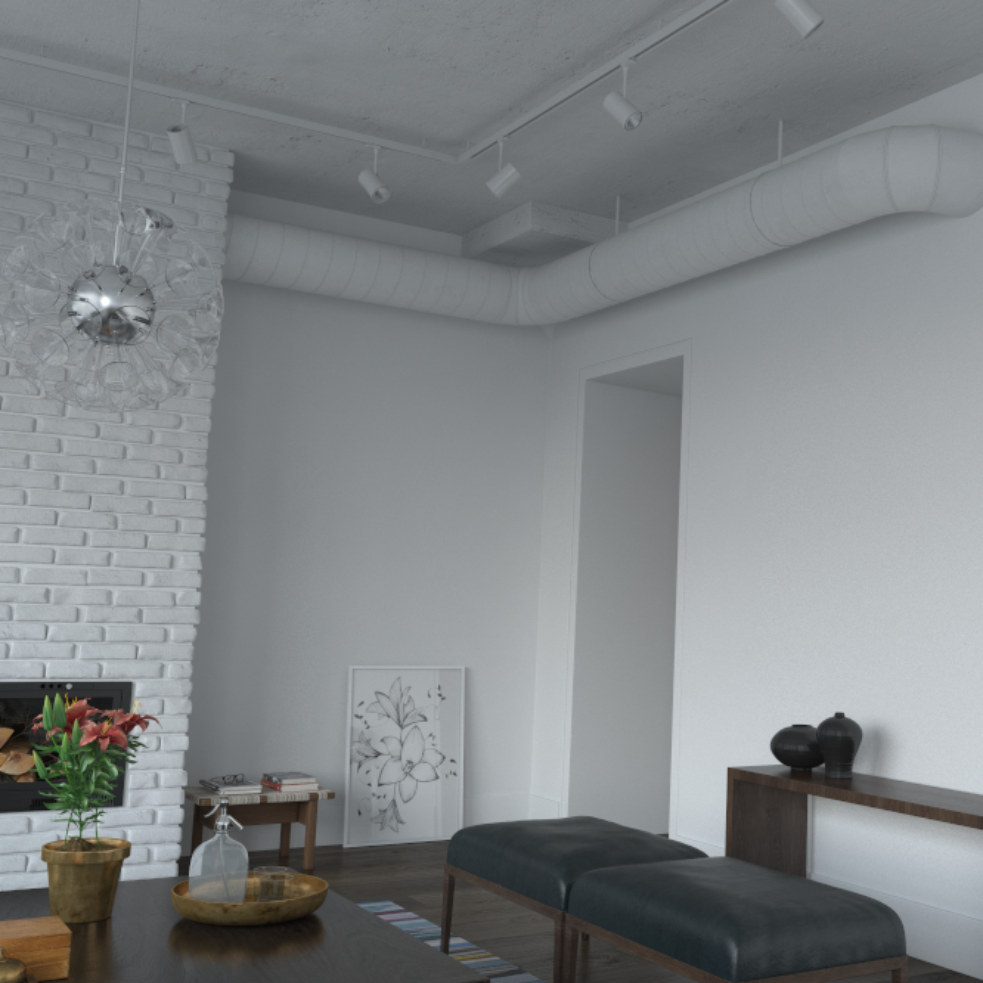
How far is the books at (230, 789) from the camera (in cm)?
592.4
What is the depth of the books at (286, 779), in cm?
610.5
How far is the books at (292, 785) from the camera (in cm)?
609.6
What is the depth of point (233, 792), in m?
5.928
